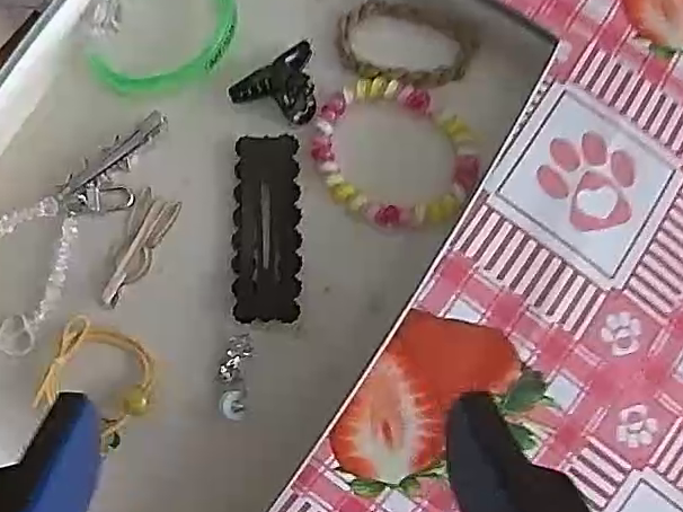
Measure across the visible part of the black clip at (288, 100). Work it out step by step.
Actual span ~ 3.0 cm
Edges: (266, 65), (303, 123)
Apparent span = sqrt((303 - 266)**2 + (123 - 65)**2) = 69 px
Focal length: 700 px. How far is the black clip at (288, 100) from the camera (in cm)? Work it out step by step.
Depth = focal length * actual span / apparent span = 700 * 3.0 / 69 = 30.4 cm
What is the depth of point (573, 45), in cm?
30.1
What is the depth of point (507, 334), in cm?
27.8
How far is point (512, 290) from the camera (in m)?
0.281
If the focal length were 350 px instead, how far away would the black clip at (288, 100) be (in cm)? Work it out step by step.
Depth = focal length * actual span / apparent span = 350 * 3.0 / 69 = 15.2 cm
